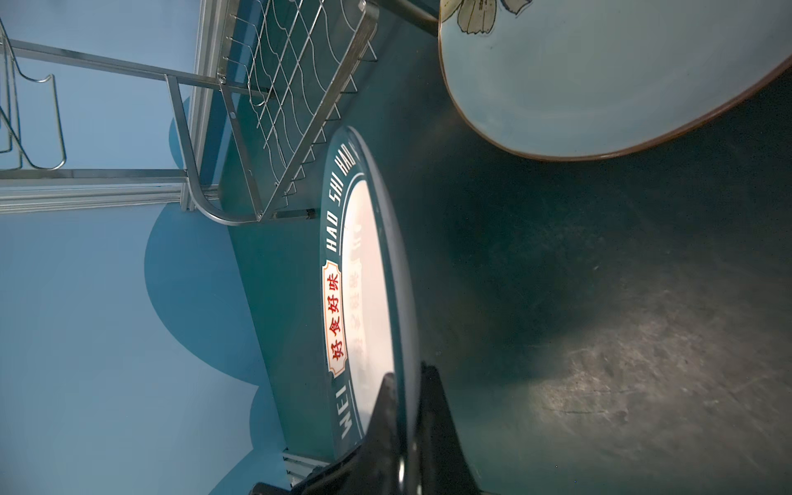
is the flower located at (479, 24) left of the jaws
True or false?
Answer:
False.
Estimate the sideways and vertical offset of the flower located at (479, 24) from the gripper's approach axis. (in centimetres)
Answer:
Right: 6 cm / up: 13 cm.
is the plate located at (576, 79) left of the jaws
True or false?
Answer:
False.
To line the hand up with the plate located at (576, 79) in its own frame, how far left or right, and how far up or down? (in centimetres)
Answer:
Right: 11 cm / up: 9 cm.
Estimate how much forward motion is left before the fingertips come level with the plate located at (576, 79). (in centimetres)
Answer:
13 cm.
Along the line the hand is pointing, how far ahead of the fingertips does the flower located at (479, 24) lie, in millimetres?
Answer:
191 mm.
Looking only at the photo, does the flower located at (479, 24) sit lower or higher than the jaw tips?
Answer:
Higher.
